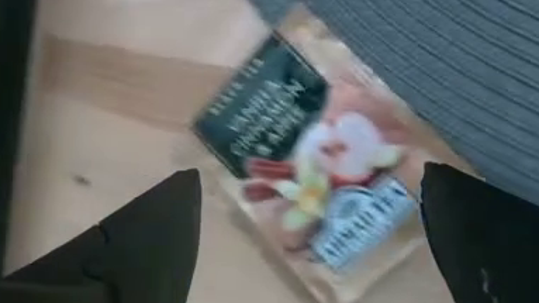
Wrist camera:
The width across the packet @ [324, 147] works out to 81 millimeters.
